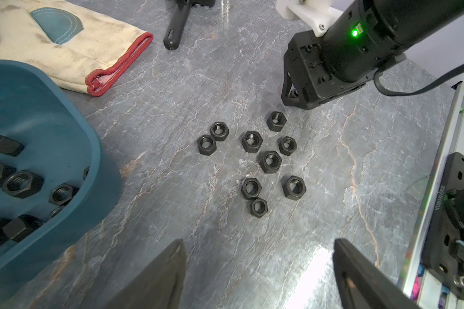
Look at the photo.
Relative to the jaws and in their own frame, the glove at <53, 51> is 25 cm left, 9 cm up and 19 cm forward.
Considering the loose nuts and the scoop, the one nearest the gripper tips turns out to be the loose nuts.
Getting the fingertips onto the storage box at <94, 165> requires moving 12 cm left, 2 cm up and 5 cm forward.
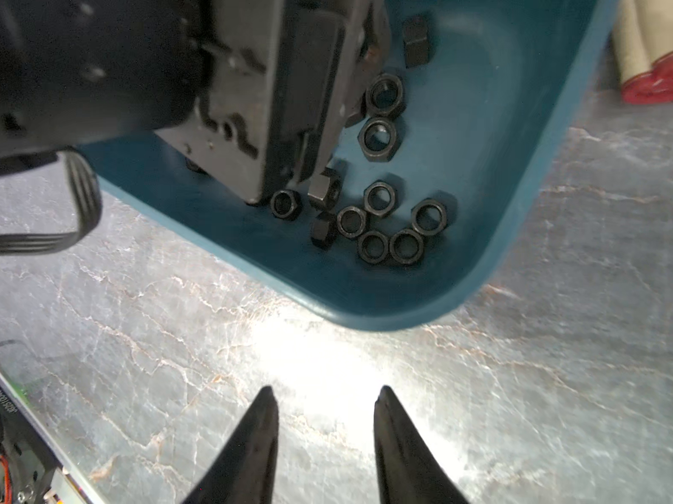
Relative to the jaws and in their own frame, the storage box at <487, 104> is 8 cm right, 8 cm up and 10 cm forward.
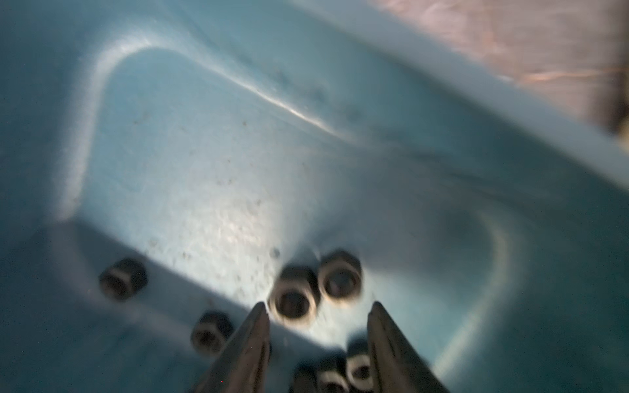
Relative to the jaws and in their own frame, the storage box at <204, 153> is 5 cm left, 6 cm up and 4 cm forward.
